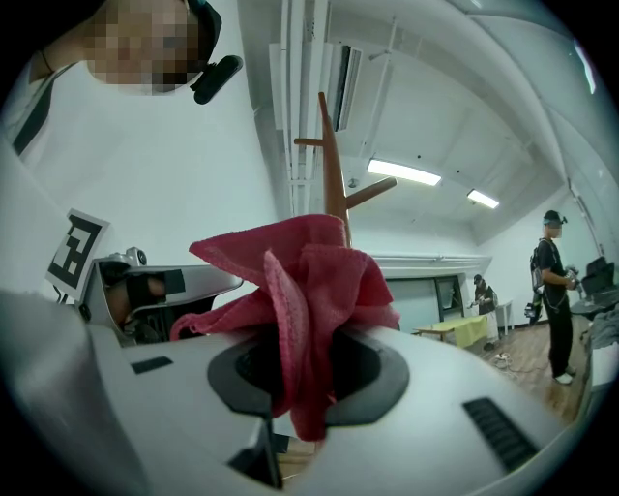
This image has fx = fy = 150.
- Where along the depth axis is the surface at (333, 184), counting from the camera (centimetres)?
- Roughly 20 centimetres.
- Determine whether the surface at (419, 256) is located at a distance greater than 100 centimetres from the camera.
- Yes.
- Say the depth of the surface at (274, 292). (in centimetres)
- Roughly 8 centimetres.
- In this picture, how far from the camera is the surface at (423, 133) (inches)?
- Roughly 62 inches.
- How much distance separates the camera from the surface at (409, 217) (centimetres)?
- Roughly 320 centimetres.
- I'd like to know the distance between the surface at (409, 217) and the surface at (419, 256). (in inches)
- Roughly 52 inches.
